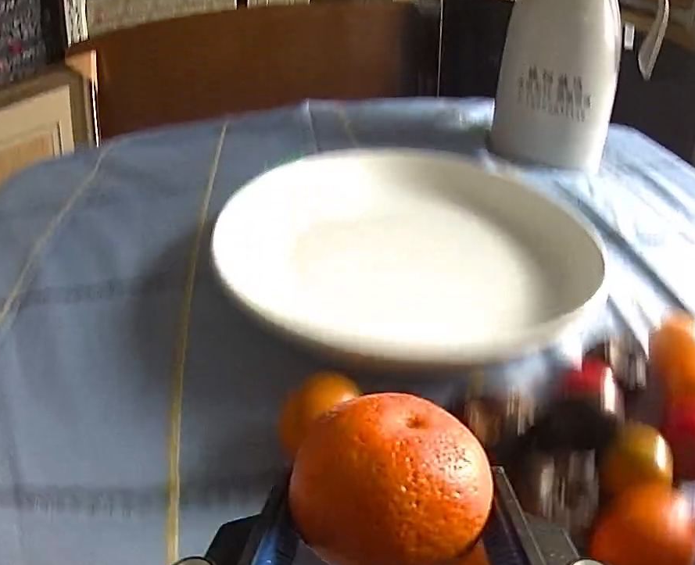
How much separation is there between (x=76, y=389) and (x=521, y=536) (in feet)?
0.81

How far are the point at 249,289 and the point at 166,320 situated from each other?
65 mm

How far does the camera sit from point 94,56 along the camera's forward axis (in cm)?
97.4

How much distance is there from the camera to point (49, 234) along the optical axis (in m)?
0.39

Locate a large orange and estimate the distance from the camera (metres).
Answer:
[391,489], 0.083 metres

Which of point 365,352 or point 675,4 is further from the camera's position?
point 675,4

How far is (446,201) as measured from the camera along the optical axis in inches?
15.57

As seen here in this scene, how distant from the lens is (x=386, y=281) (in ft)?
1.00

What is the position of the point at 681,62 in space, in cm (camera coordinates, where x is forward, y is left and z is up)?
(113.7, -101.0, 75.3)

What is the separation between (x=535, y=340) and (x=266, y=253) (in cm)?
18.4

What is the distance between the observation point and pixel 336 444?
0.09 meters

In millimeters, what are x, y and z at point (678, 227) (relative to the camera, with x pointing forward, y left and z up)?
(413, -339, 71)

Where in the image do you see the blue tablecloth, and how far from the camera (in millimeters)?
[45, 395], 233 millimeters

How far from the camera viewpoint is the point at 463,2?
3.443ft

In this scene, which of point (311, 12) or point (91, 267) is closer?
point (91, 267)

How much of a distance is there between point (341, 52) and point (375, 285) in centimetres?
103.6

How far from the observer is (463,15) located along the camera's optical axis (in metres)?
1.07

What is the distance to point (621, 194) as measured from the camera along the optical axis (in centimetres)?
47.1

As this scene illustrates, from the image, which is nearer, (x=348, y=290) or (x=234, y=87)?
(x=348, y=290)
